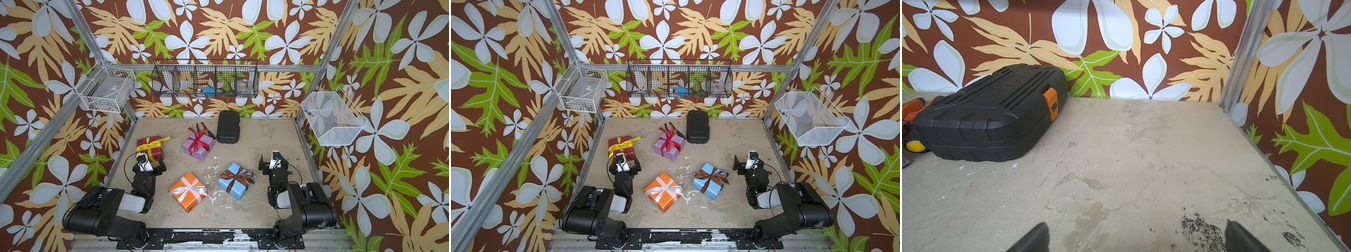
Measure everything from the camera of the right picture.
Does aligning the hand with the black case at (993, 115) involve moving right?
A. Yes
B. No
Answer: B. No
